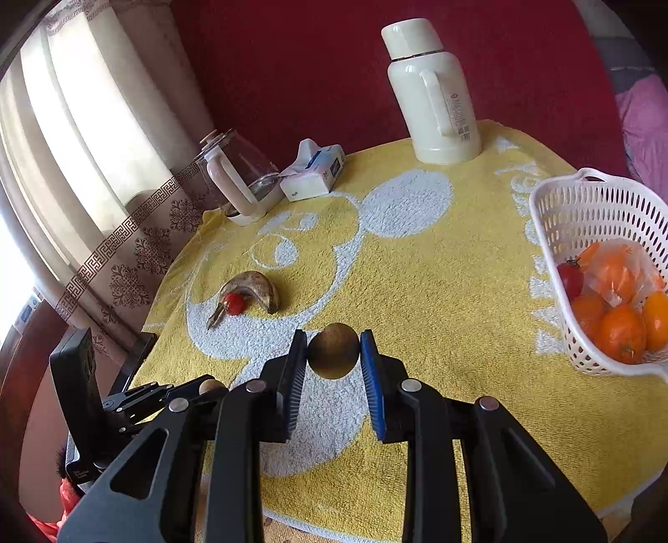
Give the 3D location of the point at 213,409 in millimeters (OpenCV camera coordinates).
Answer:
(-41, 47, 73)

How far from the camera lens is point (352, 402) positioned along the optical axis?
0.579 ft

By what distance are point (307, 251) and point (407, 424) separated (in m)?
0.291

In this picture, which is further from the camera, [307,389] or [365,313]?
[365,313]

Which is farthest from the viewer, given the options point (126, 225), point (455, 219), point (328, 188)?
point (126, 225)

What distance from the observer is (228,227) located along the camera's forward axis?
55.1 cm

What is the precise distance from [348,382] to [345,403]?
0.056ft

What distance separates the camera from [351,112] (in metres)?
0.806

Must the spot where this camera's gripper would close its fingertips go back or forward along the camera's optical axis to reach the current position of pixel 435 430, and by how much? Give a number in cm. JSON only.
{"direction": "back", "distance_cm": 7.4}

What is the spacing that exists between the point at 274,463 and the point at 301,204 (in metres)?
0.410

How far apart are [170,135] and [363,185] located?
2.716ft

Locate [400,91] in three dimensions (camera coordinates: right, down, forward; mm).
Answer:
(106, -278, 309)

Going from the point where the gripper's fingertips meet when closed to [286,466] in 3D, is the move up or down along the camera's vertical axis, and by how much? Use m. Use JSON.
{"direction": "down", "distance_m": 0.109}

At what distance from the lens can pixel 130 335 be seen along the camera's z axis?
528 millimetres

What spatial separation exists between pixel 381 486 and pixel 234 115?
1265 mm

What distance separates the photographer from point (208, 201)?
0.917 metres

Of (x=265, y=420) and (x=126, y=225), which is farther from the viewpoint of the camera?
(x=126, y=225)

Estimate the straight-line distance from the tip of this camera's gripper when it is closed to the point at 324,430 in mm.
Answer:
91

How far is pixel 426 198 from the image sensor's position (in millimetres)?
304

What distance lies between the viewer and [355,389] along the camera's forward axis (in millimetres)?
184

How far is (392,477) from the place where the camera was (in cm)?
12.2

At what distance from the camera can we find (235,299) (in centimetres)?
31.0

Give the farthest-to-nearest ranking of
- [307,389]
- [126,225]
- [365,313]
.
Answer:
[126,225], [365,313], [307,389]

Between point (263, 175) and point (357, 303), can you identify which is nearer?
point (357, 303)

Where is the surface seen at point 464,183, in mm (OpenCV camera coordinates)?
(176, -120, 292)

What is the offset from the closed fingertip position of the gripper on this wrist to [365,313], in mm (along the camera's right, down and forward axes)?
(31, -1, 102)

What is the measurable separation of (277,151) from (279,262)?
854 millimetres
